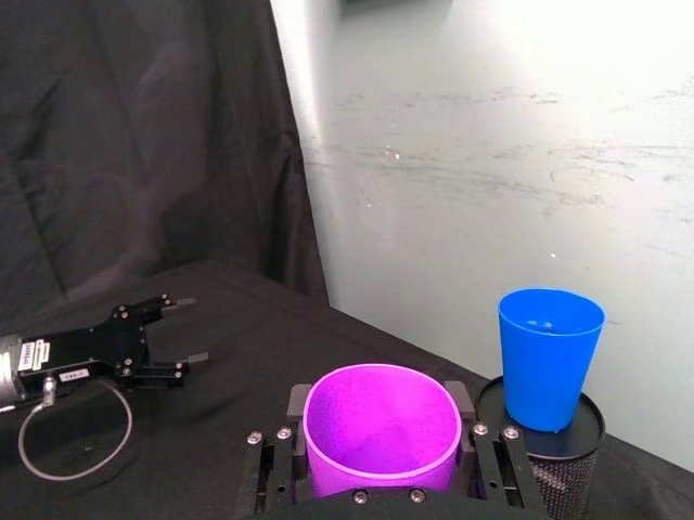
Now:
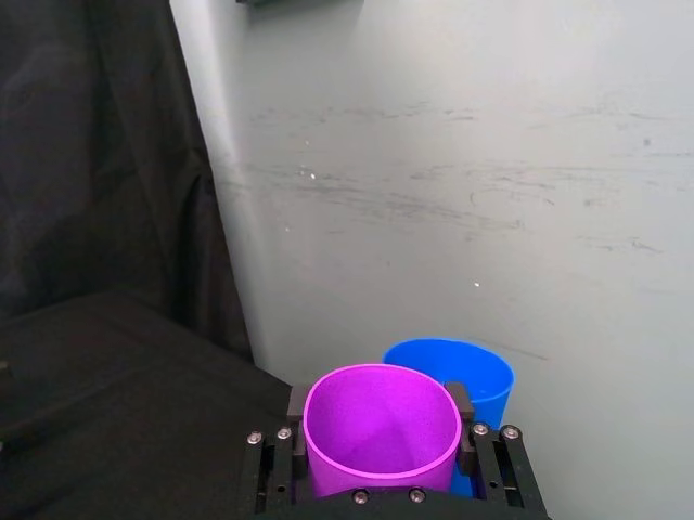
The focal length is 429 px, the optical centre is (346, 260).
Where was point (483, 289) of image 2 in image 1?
[558, 259]
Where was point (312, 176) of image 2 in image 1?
[397, 156]
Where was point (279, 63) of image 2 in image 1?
[369, 53]
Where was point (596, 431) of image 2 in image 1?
[665, 390]
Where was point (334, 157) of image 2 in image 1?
[419, 139]
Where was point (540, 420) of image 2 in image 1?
[609, 380]
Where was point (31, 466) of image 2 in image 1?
[201, 383]
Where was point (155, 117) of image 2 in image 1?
[256, 104]
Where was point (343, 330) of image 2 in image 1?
[419, 298]
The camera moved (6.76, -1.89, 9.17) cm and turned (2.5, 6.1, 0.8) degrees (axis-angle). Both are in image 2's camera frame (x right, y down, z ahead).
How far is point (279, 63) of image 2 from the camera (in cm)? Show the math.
In image 1: (369, 53)
Lens distortion: small
Corrected for the turn = (369, 53) rotated by (-2.5, -6.1, -0.8) degrees = (321, 76)
Disparity in x = 321 - 279 = 42 px
Pixels from centre = 321 - 346 = -25 px
Depth = (focal length * move right - pixels from centre * move ahead) / disparity = (429 * 6.76 - (-25) * 9.17) / 42 = (2900.04 - (-229.25)) / 42 = 3129.29 / 42 = 74.5 cm
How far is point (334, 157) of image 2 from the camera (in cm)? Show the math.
In image 1: (419, 139)
Lens distortion: small
Corrected for the turn = (419, 139) rotated by (-2.5, -6.1, -0.8) degrees = (371, 160)
Disparity in x = 371 - 334 = 37 px
Pixels from centre = 371 - 346 = 25 px
Depth = (focal length * move right - pixels from centre * move ahead) / disparity = (429 * 6.76 - 25 * 9.17) / 37 = (2900.04 - 229.25) / 37 = 2670.79 / 37 = 72.2 cm
